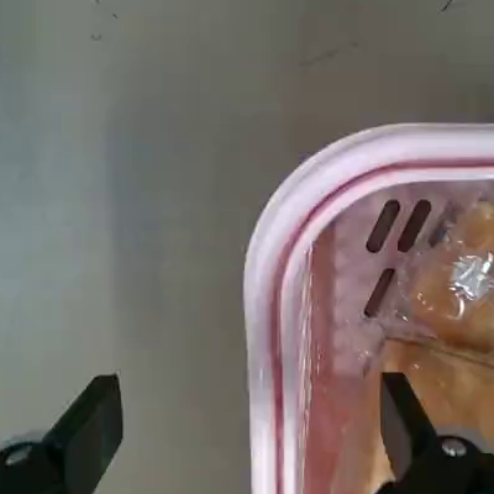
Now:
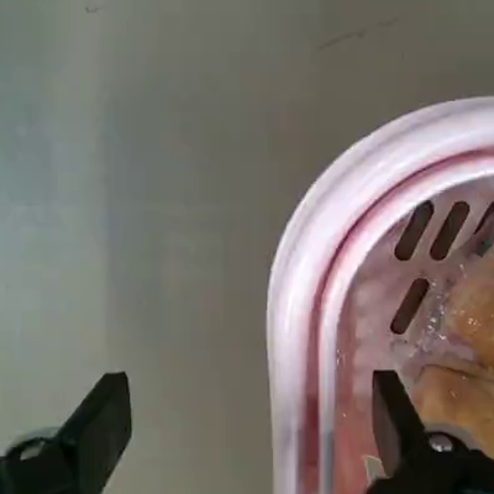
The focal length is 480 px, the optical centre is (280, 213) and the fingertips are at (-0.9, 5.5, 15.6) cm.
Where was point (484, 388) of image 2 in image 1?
[436, 358]
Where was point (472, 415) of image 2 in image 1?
[422, 381]
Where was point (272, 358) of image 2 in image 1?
[251, 336]
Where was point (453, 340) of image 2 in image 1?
[410, 318]
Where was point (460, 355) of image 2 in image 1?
[415, 330]
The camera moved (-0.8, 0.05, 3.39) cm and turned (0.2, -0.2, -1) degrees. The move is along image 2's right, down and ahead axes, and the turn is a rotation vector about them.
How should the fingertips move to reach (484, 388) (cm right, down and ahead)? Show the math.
Same point in image 1: (436, 358)
Lens distortion: small
Corrected for the turn = (436, 358) rotated by (-0.2, 0.2, 1) degrees = (435, 363)
Disparity in x = 435 - 484 = -49 px
Pixels from centre = 435 - 280 = 155 px
Depth = (focal length * move right - pixels from centre * move ahead) / disparity = (480 * (-0.8) - 155 * 3.39) / (-49) = (-384 - 525.45) / (-49) = -909.45 / (-49) = 18.6 cm
Right of the camera: about 8.0 cm
Down from the camera: about 6.9 cm
From the fingertips = (right, down, depth) - fingertips = (8.0, 6.9, 18.6) - (-0.9, 5.5, 15.6) = (8.9, 1.4, 3.0) cm
Between the fingers? no
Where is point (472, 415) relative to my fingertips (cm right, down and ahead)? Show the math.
Same point in image 1: (422, 381)
Lens distortion: small
Corrected for the turn = (422, 381) rotated by (-0.2, 0.2, 1) degrees = (421, 386)
Disparity in x = 421 - 472 = -51 px
Pixels from centre = 421 - 280 = 141 px
Depth = (focal length * move right - pixels from centre * move ahead) / disparity = (480 * (-0.8) - 141 * 3.39) / (-51) = (-384 - 477.99) / (-51) = -861.99 / (-51) = 16.9 cm
Right of the camera = (x - centre x) * depth / focal length = (472 - 280) * 16.9 / 480 = 6.8 cm
Down from the camera = (y - centre y) * depth / focal length = (415 - 213) * 16.9 / 480 = 7.1 cm
From the fingertips = (right, down, depth) - fingertips = (6.8, 7.1, 16.9) - (-0.9, 5.5, 15.6) = (7.7, 1.6, 1.3) cm
Between the fingers? no
